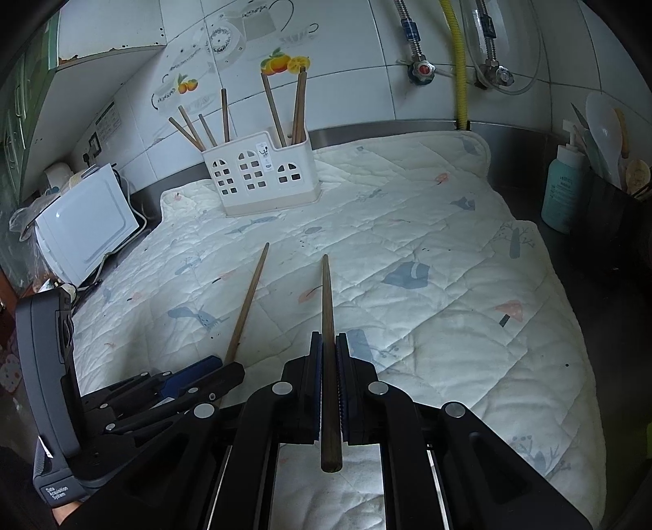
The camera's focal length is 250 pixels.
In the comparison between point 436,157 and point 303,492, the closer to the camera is point 303,492.
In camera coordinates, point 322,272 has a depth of 10 inches.
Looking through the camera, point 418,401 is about 5 inches away.
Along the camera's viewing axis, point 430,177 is 15 inches out.
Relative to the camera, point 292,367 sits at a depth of 4 inches.
